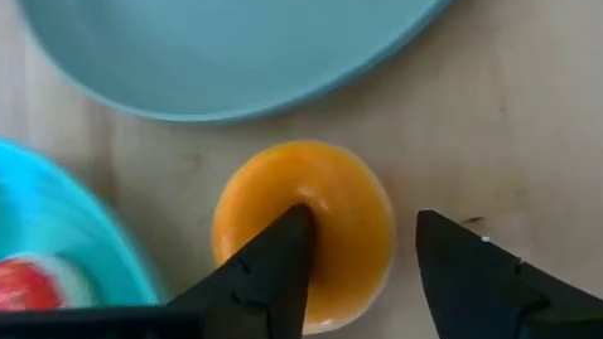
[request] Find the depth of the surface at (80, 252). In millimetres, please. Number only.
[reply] 146
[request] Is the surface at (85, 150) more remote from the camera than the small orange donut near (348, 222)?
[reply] Yes
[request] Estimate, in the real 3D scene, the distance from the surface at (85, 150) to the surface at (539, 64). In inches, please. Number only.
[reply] 6.2
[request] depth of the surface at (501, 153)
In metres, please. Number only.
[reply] 0.108
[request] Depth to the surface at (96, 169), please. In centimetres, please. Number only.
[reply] 15.7
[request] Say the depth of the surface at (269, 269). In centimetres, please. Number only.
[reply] 7.2
